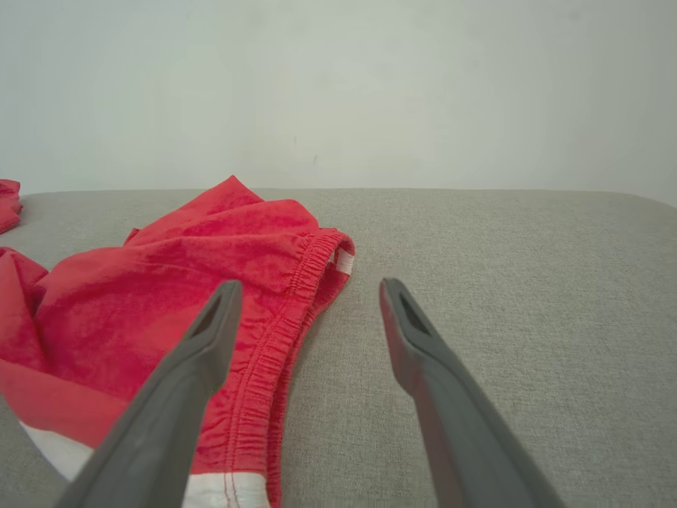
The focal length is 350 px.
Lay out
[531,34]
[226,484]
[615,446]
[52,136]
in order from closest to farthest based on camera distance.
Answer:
[226,484] → [615,446] → [531,34] → [52,136]

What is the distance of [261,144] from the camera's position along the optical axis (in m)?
0.646

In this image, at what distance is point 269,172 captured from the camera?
26.36 inches

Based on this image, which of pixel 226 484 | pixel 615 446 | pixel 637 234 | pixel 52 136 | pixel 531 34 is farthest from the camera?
pixel 52 136

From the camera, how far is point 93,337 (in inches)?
8.43

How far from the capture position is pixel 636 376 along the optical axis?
200mm

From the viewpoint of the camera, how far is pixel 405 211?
15.57 inches

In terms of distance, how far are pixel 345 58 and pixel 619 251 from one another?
0.463 meters

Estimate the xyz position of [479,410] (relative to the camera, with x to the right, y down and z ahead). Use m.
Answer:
(0.029, 0.032, 0.069)

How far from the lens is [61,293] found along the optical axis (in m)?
0.218

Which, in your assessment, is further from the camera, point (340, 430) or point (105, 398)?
point (340, 430)

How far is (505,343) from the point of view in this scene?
22.3cm

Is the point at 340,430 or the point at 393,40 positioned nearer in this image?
the point at 340,430

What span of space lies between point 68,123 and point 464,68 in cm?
74.7

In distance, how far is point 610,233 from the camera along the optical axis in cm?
34.5

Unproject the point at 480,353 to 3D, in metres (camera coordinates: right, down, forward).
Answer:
(0.090, 0.063, 0.217)

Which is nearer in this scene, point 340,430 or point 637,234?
point 340,430

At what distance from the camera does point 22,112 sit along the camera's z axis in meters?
0.681

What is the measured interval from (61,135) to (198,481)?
83.1 centimetres

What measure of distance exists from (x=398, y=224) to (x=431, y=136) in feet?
1.002

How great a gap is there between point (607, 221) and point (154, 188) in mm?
759

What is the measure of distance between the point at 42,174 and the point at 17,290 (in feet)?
2.346

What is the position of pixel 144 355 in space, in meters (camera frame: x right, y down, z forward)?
(-0.114, 0.060, 0.194)
